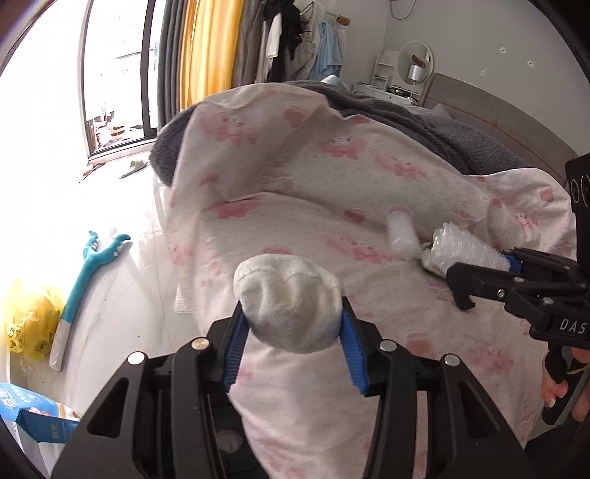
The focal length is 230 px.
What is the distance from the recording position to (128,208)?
0.937 meters

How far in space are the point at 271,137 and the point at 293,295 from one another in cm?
22.1

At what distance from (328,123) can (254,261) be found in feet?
0.867

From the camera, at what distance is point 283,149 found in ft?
0.925

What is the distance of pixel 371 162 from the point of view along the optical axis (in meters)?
0.285

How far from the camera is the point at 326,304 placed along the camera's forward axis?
10.8cm

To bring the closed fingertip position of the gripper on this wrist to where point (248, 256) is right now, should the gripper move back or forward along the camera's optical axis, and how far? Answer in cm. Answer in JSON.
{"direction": "forward", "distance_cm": 9.8}

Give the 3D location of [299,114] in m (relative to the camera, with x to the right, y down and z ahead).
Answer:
(0.009, -0.167, 0.259)

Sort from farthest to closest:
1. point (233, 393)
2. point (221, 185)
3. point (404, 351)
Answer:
1. point (221, 185)
2. point (233, 393)
3. point (404, 351)

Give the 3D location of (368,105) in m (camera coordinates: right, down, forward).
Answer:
(0.129, -0.239, 0.322)

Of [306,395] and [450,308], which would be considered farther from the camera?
[450,308]

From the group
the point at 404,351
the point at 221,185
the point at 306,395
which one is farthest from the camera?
the point at 221,185

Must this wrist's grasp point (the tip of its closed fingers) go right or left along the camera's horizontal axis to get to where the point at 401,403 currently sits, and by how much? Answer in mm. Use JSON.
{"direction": "right", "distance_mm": 31}

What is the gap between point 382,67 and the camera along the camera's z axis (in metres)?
1.791

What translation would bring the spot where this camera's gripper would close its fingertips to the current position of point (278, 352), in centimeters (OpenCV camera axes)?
(-1.1, 4.7, 2.7)

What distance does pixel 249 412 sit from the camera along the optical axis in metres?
0.156

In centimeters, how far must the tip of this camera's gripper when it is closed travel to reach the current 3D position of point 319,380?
6.4

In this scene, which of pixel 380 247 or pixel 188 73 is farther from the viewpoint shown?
pixel 188 73

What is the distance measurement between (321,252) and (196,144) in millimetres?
192

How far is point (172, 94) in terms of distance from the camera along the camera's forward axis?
1202 millimetres

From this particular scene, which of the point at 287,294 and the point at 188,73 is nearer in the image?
the point at 287,294

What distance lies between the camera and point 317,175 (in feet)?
0.947

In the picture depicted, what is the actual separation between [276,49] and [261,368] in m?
1.746

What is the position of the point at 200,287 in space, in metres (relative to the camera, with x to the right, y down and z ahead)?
(-0.112, 0.053, 0.255)

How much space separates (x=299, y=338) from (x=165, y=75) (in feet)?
6.002

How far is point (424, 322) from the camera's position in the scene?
173 millimetres
